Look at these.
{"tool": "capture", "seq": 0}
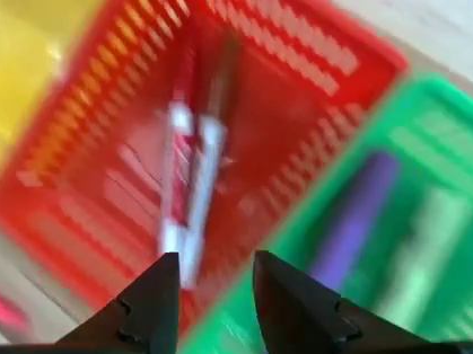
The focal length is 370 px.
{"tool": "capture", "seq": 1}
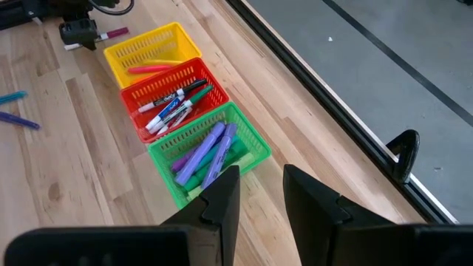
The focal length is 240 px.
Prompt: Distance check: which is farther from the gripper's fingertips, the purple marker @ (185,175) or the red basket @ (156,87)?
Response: The red basket

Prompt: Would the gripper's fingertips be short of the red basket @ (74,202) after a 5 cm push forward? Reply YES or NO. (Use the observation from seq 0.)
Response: YES

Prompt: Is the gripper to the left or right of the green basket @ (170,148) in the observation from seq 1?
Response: Right

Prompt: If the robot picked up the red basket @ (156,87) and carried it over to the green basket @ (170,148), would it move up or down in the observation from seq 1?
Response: Down

